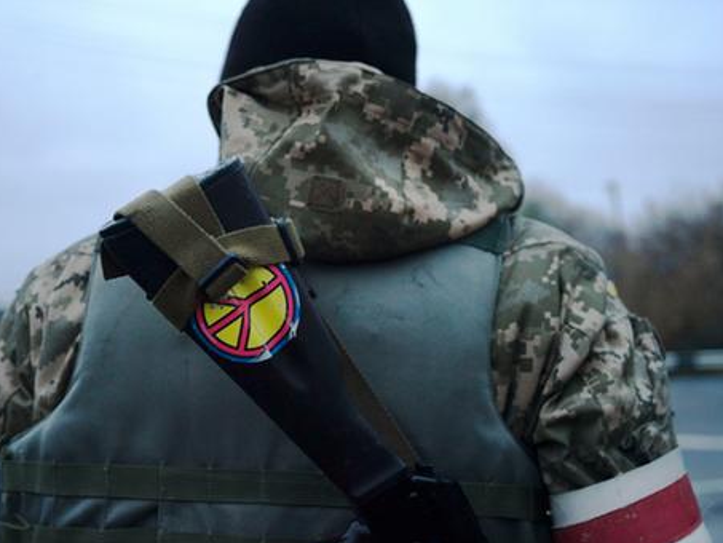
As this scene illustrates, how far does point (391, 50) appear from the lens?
1.67 meters

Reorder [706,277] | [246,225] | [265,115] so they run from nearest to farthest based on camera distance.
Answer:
1. [246,225]
2. [265,115]
3. [706,277]

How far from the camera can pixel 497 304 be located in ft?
4.60

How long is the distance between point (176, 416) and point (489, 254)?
0.52 meters

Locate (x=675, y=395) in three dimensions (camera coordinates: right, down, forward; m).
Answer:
(5.22, 2.06, 16.60)

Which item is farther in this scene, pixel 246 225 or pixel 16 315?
pixel 16 315

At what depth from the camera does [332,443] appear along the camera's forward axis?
1.23 meters

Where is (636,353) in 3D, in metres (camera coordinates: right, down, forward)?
(0.39, 0.12, 1.42)

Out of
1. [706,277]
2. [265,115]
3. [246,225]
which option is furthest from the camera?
[706,277]

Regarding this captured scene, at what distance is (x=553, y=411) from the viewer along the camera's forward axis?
51.8 inches

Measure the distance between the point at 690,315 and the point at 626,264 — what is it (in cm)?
240

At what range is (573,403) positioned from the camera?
4.27ft

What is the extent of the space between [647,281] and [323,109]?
2587 cm

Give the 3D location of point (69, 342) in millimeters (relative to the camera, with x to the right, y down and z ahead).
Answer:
(-463, 113, 1511)

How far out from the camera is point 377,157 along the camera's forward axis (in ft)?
4.63

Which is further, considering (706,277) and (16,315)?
(706,277)

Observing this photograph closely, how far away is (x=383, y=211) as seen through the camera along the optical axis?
4.47 ft

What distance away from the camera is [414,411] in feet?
4.42

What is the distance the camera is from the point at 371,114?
1410 millimetres

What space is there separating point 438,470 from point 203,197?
49cm

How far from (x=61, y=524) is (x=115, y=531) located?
0.09m

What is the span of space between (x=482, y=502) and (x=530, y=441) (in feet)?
0.35
